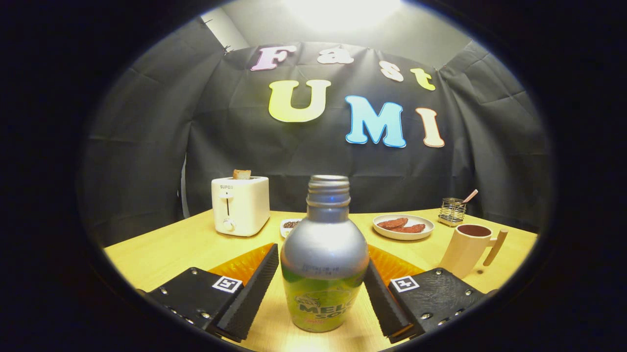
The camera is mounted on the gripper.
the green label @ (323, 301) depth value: 8 cm
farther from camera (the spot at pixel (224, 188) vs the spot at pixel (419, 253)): The spot at pixel (224, 188)
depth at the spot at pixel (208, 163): 65 cm
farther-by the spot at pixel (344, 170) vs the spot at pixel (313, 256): 60 cm
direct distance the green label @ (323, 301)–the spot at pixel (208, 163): 81 cm
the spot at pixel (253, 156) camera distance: 66 cm
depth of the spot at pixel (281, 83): 66 cm
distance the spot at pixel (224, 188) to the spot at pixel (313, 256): 33 cm
